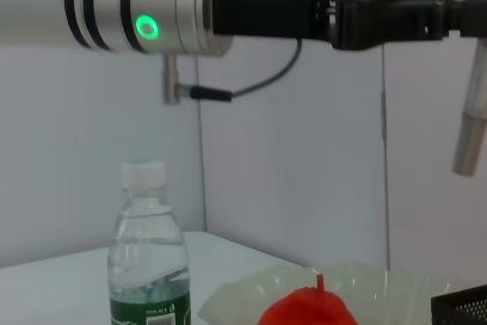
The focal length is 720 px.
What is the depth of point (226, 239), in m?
1.050
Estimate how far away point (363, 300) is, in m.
0.663
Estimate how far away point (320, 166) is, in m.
0.840
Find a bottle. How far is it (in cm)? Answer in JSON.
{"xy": [148, 270], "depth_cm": 52.3}
